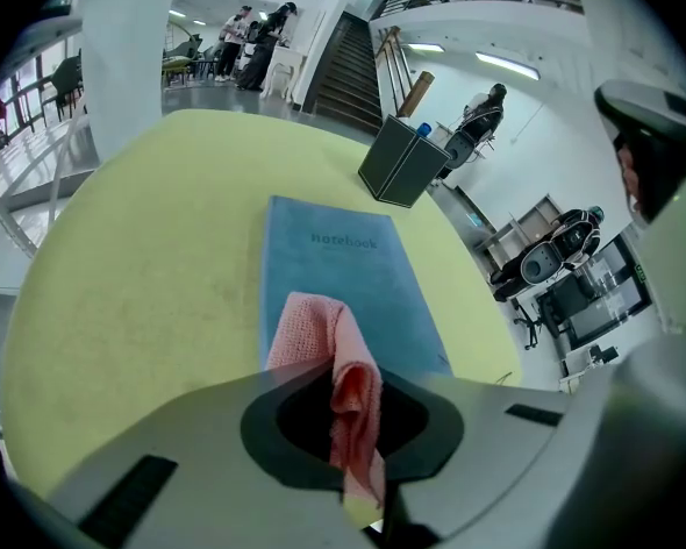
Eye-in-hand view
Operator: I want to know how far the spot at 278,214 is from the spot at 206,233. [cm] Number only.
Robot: 6.6
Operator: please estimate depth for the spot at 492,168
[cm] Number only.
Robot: 197.3
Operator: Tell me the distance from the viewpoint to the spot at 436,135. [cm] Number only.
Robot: 225.9
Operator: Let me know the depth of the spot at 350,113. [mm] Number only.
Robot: 2047
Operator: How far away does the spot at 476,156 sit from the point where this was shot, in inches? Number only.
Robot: 79.6
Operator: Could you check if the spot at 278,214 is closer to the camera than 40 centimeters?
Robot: Yes
